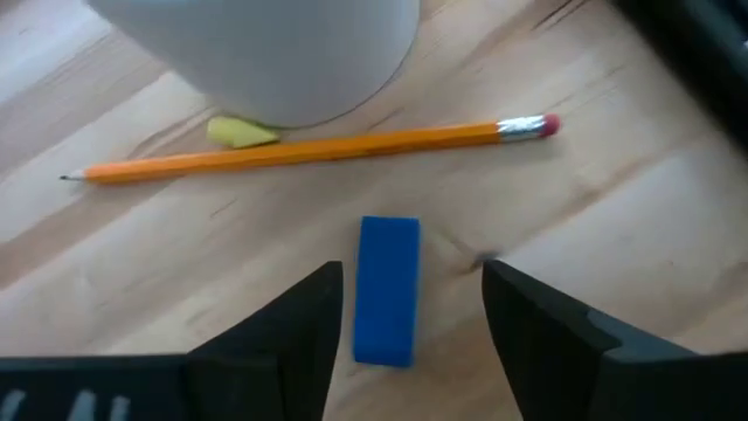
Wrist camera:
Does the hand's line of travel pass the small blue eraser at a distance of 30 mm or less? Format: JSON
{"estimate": true}
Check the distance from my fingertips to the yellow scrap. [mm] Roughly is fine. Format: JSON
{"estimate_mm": 84}
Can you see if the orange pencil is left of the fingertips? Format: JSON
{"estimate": true}
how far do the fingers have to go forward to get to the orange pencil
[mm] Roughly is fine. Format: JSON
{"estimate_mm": 38}
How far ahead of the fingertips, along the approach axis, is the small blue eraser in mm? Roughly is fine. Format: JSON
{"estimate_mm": 9}
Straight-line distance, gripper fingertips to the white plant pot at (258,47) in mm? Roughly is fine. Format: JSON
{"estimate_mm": 73}
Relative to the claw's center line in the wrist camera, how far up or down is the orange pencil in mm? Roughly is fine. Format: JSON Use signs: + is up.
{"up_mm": 29}
